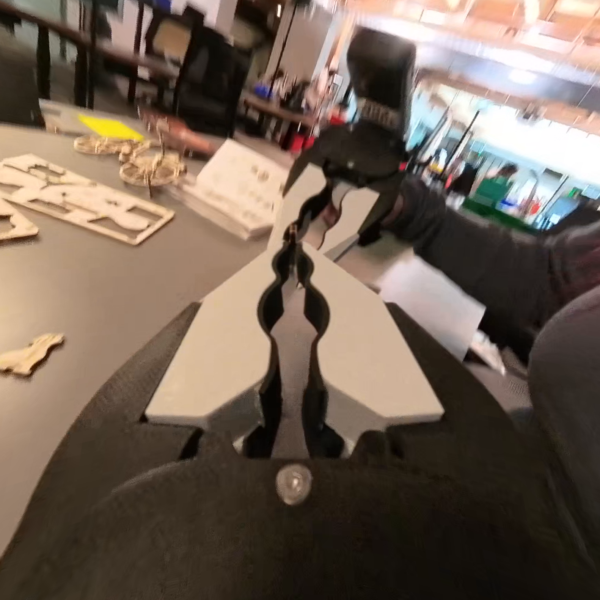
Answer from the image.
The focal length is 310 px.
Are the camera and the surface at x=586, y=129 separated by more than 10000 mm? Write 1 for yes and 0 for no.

0

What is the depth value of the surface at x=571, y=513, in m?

Its depth is about 0.188 m.

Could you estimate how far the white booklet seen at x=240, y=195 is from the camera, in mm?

Maybe 463 mm.

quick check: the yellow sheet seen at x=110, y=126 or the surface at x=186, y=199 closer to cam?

The surface at x=186, y=199, by the look of it.

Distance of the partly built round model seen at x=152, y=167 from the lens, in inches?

I'd say 14.9 in.

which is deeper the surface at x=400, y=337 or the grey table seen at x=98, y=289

I'd go with the grey table seen at x=98, y=289.

